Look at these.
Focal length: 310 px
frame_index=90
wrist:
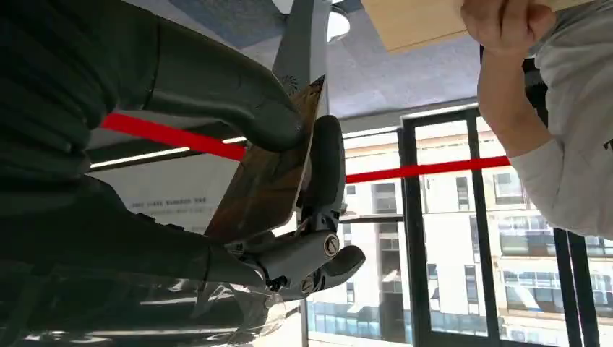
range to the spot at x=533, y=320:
2.83 meters
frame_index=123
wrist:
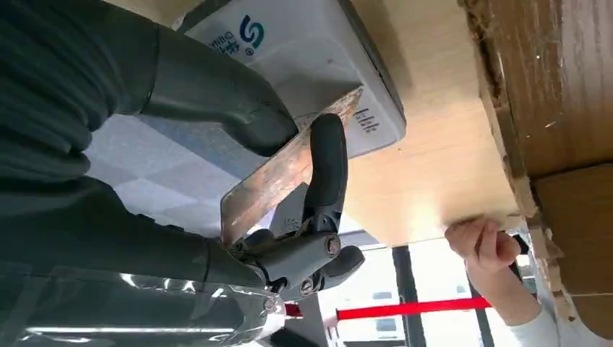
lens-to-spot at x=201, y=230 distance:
2.77 meters
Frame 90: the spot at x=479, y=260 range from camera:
3.00 meters
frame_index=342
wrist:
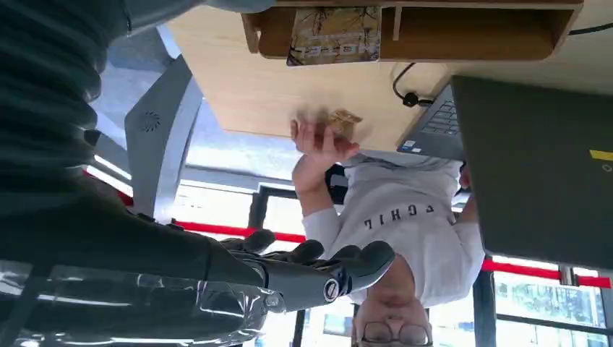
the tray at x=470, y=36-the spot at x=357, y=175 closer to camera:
The tray at x=470, y=36
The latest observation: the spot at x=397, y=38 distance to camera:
0.20 meters
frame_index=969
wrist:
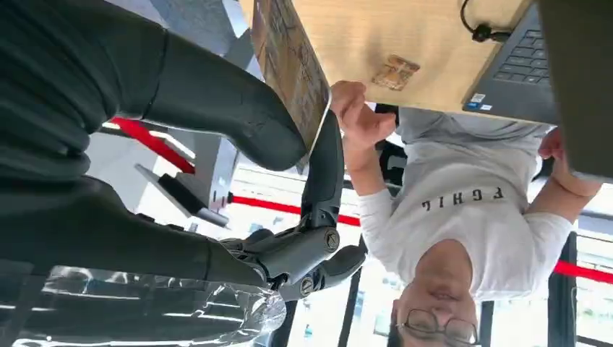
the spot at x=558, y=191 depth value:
0.70 meters
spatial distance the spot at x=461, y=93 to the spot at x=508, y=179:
0.38 meters
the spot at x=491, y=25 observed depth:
0.40 meters
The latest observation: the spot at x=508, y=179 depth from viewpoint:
0.80 meters
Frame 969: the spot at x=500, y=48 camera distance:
0.42 meters
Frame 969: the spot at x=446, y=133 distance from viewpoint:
0.89 meters
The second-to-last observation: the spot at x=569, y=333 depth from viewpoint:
3.13 meters
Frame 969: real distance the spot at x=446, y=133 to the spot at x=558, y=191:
0.30 meters
